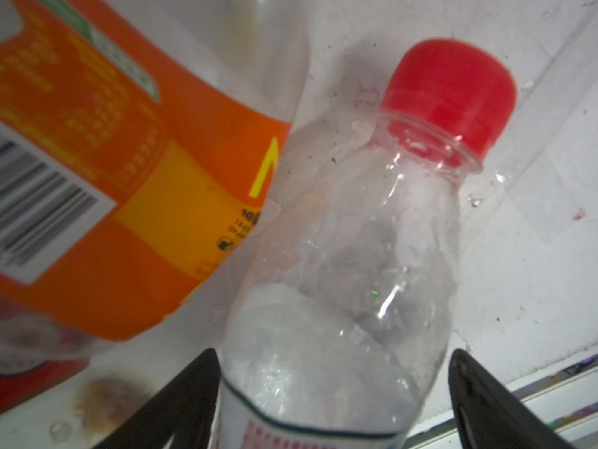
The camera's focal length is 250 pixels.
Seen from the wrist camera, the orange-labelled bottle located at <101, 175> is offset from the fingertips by 61 millimetres left.
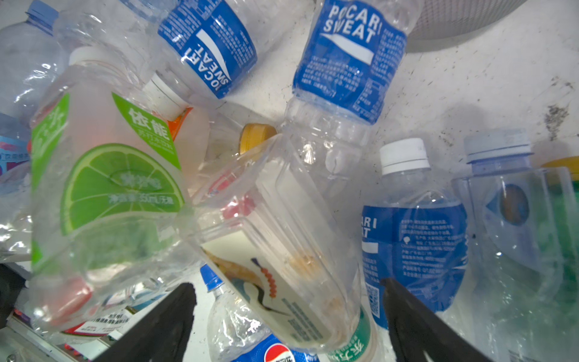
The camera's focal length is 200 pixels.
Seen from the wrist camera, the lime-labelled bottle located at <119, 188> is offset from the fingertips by 70 millimetres left.
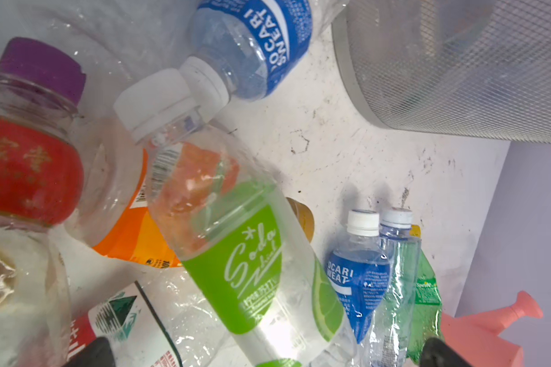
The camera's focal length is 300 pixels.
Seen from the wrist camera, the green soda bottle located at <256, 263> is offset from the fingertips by 4 millimetres left.
